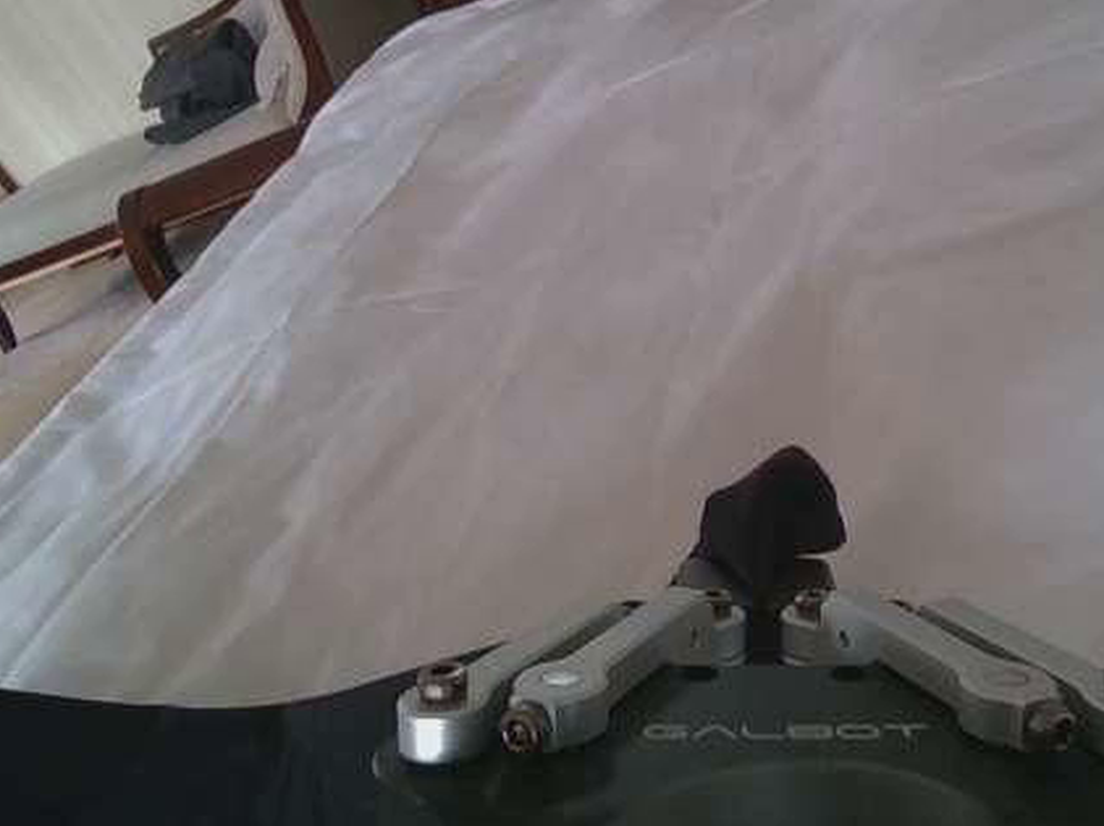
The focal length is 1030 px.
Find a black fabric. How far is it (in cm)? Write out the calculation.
Position in the image: (200, 82)
Edge pixels: (145, 108), (255, 53)
Size in pixels = sqrt((255 - 145)^2 + (108 - 53)^2) = 123 px
True size: about 39.0 cm
Distance from the camera = focal length * true size / size in pixels = 1030 * 39.0 / 123 = 326.6 cm
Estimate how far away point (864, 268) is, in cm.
47.2
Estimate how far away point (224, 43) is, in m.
3.055
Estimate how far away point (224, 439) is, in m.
0.596
